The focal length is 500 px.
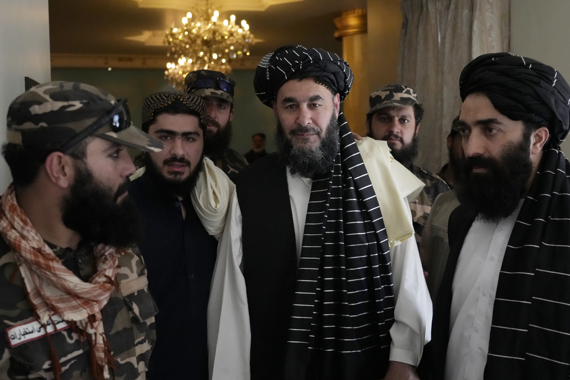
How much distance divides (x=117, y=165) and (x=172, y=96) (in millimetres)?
809

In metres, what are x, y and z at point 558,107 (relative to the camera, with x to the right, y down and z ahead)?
(0.90, -0.27, 1.64)

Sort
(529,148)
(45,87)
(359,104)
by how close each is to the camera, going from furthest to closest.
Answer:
(359,104) → (529,148) → (45,87)

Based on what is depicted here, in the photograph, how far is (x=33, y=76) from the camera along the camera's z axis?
7.81 feet

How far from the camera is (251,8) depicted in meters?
7.74

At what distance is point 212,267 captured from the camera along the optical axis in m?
2.12

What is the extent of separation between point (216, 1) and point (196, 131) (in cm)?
594

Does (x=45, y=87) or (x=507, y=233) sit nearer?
(x=45, y=87)

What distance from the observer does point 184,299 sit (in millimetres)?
2023

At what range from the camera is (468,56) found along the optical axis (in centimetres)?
421

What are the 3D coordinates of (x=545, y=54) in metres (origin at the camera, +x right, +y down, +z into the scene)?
(1.73, -0.90, 3.32)

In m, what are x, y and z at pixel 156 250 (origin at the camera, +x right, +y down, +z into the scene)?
(-0.53, 0.25, 2.08)

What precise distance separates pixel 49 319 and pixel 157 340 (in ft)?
2.32

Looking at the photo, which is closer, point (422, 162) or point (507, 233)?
point (507, 233)

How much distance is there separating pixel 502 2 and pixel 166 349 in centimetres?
361

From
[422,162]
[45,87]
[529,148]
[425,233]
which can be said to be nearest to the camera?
[45,87]

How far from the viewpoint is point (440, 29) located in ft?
15.1

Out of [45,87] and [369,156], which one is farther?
[369,156]

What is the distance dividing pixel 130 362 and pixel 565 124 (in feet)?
5.22

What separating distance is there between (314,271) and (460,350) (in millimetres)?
567

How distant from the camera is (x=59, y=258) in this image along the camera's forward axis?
146 centimetres

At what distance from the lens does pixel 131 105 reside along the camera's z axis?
12.4 meters

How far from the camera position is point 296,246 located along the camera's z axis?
1997mm
